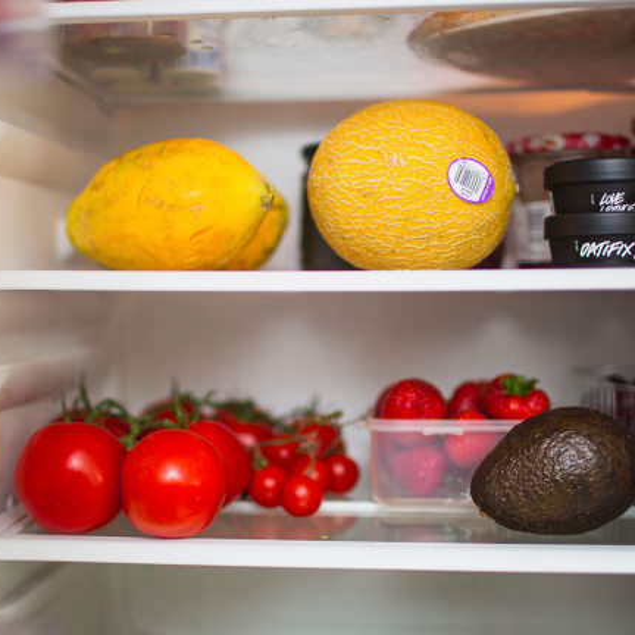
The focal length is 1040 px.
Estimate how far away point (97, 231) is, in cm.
75.4
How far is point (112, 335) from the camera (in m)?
0.976
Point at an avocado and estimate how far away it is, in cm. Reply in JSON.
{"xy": [560, 474], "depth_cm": 67.6}
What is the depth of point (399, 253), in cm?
73.4
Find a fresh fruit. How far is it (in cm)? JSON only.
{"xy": [410, 187], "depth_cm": 71.2}
